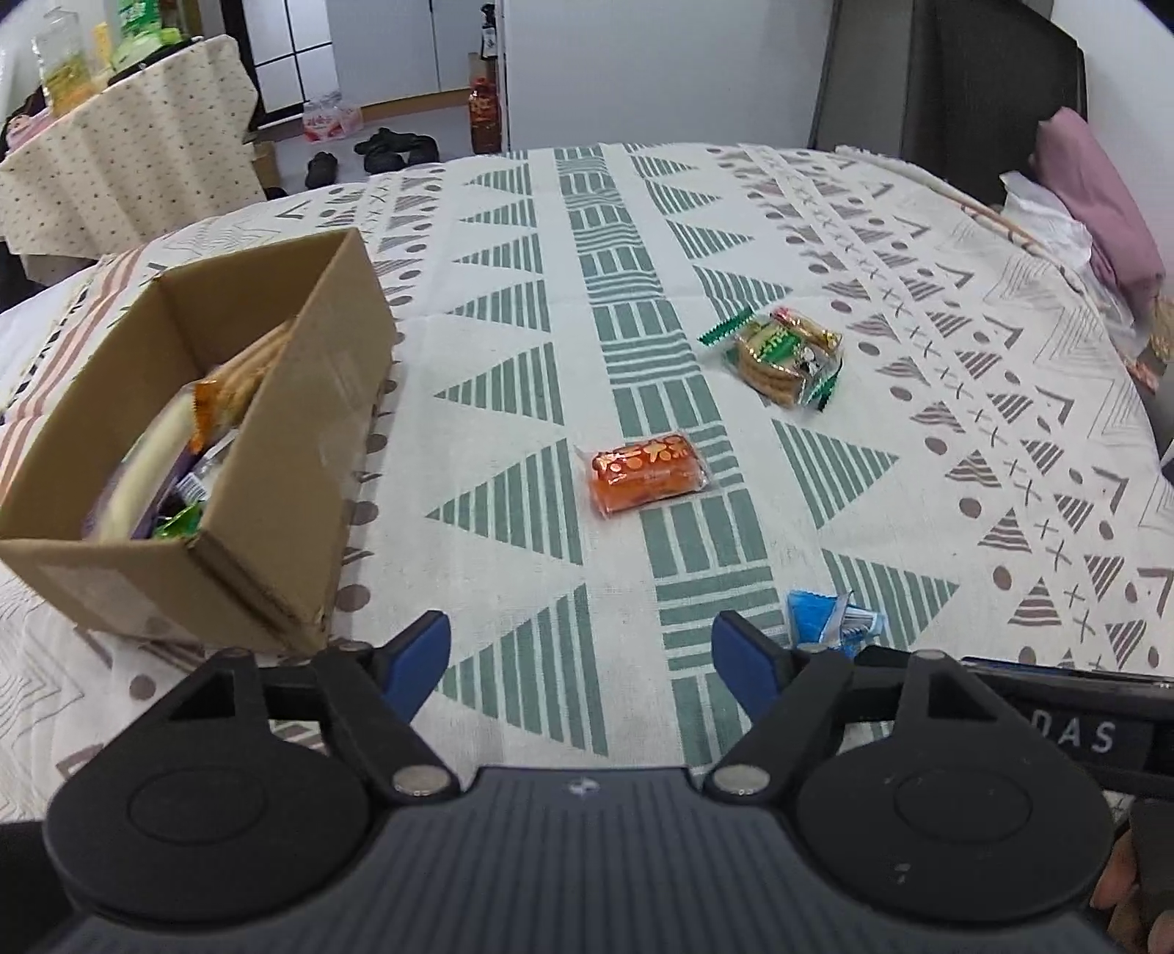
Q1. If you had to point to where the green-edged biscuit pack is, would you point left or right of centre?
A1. right

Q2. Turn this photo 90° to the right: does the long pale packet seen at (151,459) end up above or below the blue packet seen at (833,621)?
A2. above

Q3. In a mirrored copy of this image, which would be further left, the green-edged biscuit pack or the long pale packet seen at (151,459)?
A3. the green-edged biscuit pack

